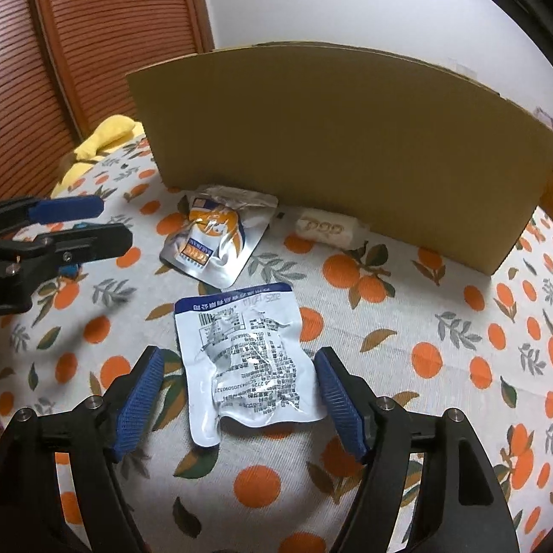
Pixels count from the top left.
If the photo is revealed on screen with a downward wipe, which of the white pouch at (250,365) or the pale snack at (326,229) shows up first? The pale snack
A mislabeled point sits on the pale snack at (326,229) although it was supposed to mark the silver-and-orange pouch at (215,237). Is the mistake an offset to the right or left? Right
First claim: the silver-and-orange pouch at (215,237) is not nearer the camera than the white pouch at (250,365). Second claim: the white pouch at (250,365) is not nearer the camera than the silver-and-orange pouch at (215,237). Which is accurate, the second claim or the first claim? The first claim
